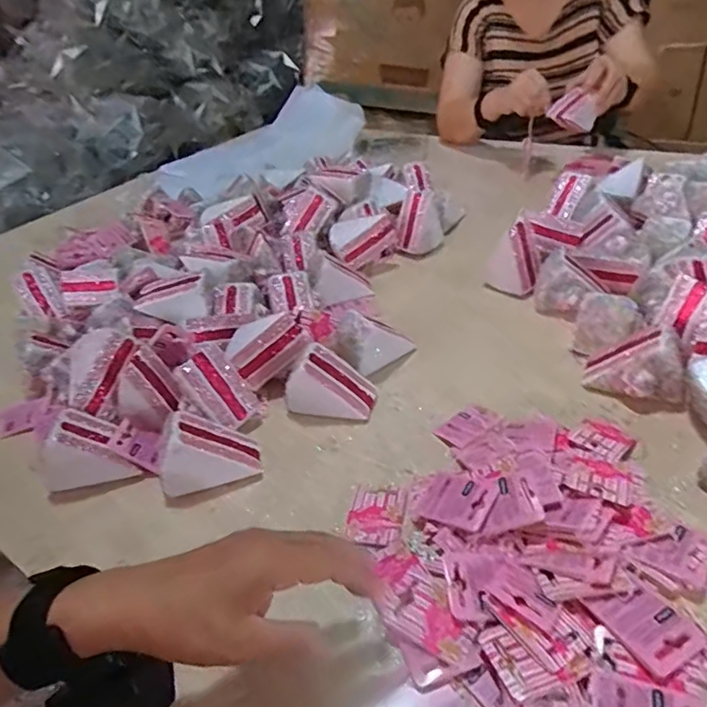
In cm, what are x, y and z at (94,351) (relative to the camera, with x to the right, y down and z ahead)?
(-26.9, -0.2, 55.9)

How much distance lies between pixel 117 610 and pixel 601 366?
1.584 feet

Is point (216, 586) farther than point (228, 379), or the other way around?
point (228, 379)

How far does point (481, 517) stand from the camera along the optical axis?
0.417m

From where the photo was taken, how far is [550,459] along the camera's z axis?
0.457 meters

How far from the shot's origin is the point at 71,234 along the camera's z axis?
3.054ft

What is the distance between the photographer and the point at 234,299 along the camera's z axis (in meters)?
0.693

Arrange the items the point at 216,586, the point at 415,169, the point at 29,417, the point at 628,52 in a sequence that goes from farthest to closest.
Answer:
the point at 628,52
the point at 415,169
the point at 29,417
the point at 216,586

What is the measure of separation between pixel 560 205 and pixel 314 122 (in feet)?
2.251

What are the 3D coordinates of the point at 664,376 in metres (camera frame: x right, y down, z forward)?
(0.293, 0.021, 0.506)

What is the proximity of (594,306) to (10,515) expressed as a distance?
68.7 cm

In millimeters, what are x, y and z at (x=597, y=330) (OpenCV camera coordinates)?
(262, -25, 579)

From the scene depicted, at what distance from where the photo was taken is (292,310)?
0.676 metres

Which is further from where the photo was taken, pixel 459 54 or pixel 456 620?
pixel 459 54

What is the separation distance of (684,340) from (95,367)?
602mm

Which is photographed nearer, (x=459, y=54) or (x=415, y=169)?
(x=415, y=169)

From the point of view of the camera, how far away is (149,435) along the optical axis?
21.45 inches

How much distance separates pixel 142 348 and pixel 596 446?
0.448 metres

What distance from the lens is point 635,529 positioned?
1.330 ft

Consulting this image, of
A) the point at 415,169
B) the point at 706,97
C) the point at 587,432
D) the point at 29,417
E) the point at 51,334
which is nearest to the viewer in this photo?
the point at 587,432

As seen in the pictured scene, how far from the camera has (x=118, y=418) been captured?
561 millimetres

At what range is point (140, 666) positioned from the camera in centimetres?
32.1

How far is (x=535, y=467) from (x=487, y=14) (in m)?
1.249
